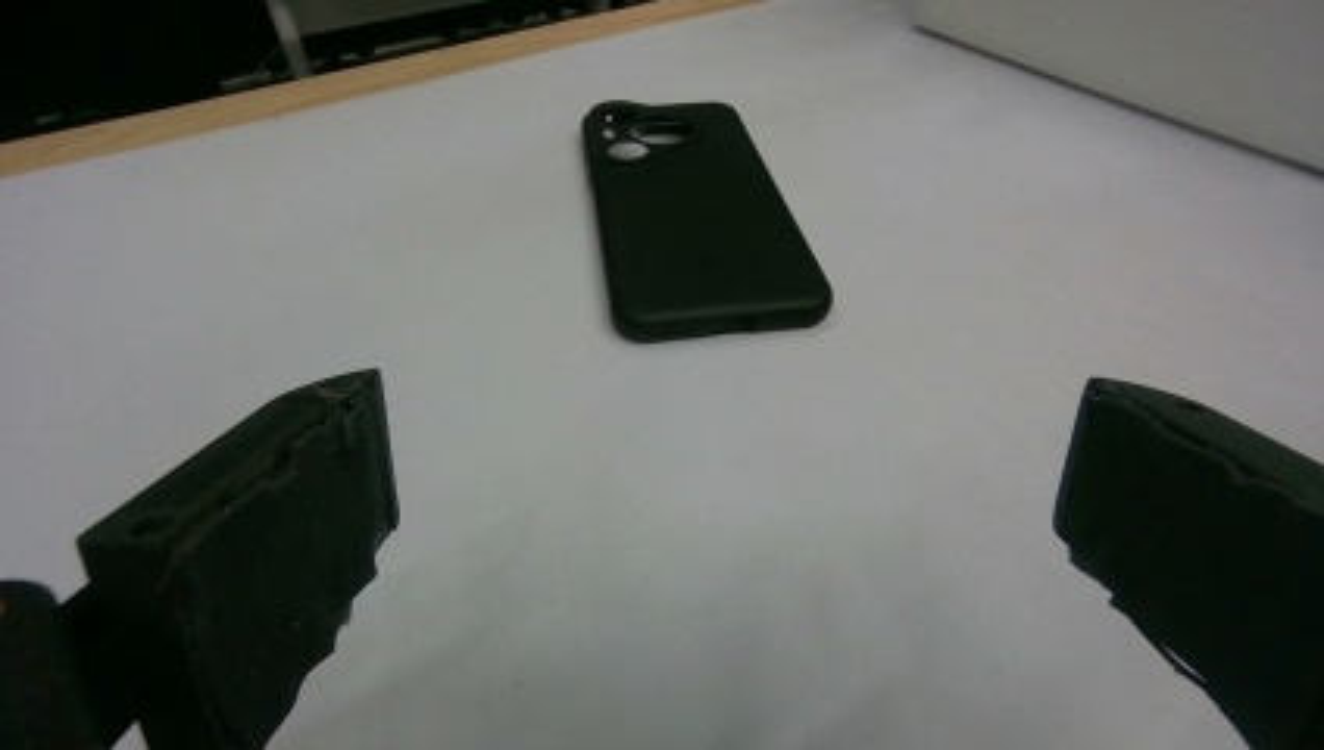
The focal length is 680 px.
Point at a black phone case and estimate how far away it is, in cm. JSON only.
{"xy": [710, 264], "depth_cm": 24.5}
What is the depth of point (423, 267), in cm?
26.0
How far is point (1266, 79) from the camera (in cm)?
31.2
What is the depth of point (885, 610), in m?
0.165
